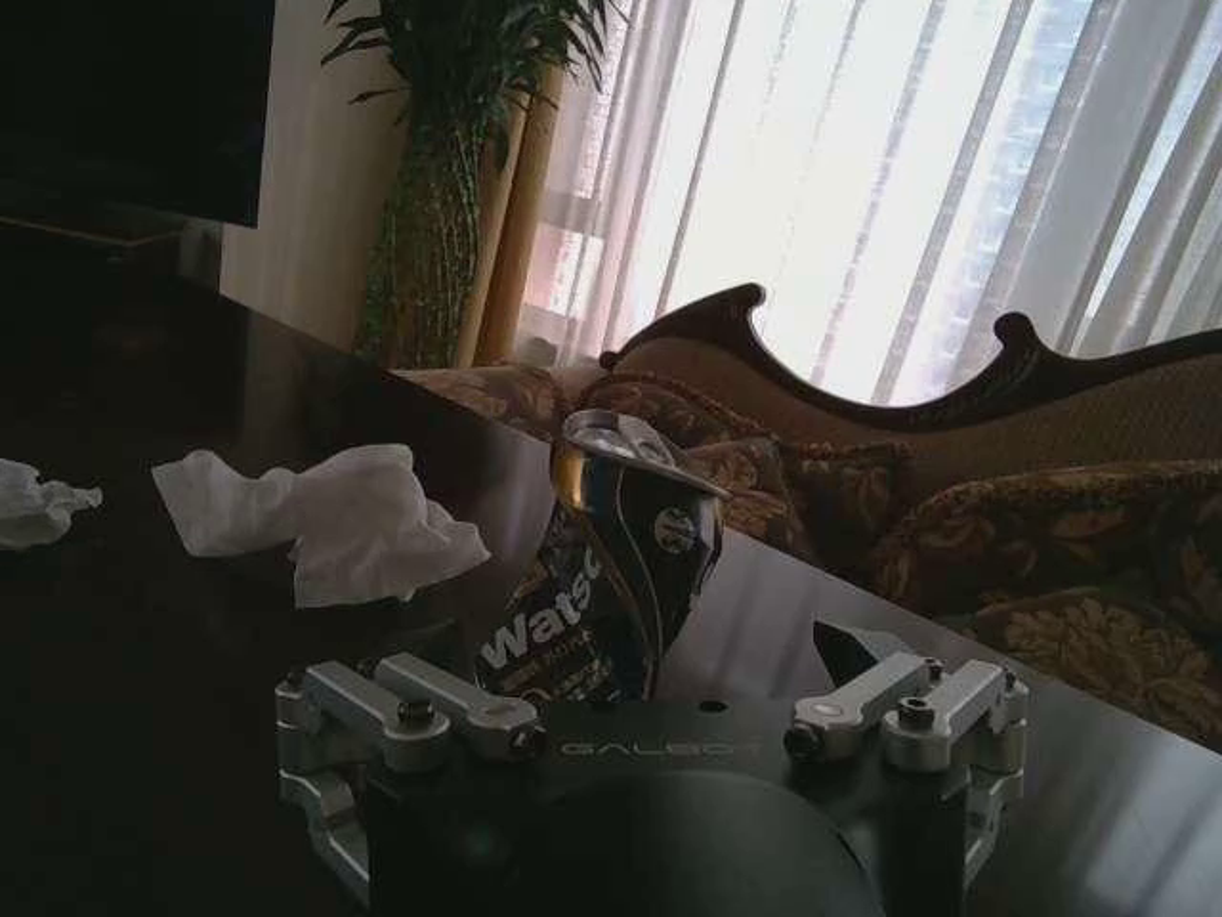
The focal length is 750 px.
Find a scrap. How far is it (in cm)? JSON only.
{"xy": [39, 505], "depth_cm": 25.6}
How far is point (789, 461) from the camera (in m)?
1.41
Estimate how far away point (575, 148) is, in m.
2.56
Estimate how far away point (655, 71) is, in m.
2.32
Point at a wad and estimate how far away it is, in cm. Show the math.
Pixel: (327, 522)
Edge pixels: (319, 463), (325, 607)
Size in the image = sqrt((325 - 319)^2 + (607 - 463)^2) = 144 px
Real size ≈ 5.3 cm
Depth = focal length * real size / size in the image = 750 * 5.3 / 144 = 27.6 cm
